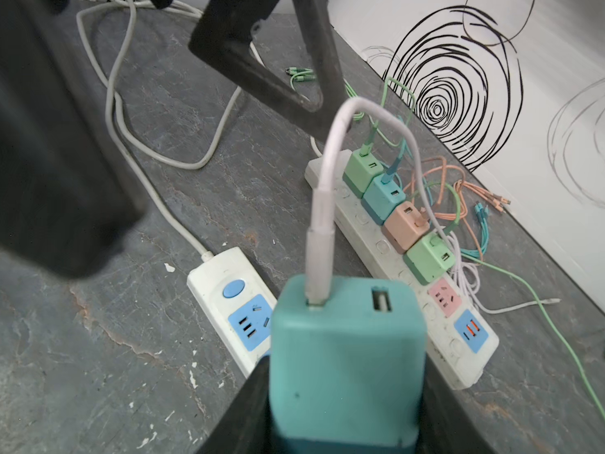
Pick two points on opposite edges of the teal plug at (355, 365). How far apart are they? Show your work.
Physical span ≈ 3.9 cm
Edges: (270, 363), (423, 368)
Span in the image = √((423 − 270)² + (368 − 363)²) = 153 px
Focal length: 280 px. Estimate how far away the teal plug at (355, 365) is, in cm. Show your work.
Depth = focal length × physical span ÷ span in the image = 280 × 3.9 ÷ 153 = 7.1 cm
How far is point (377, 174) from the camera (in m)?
0.332
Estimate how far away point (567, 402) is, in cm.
33.4
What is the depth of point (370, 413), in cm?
6.9
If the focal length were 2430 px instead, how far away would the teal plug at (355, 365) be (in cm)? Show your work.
Depth = focal length × physical span ÷ span in the image = 2430 × 3.9 ÷ 153 = 61.9 cm
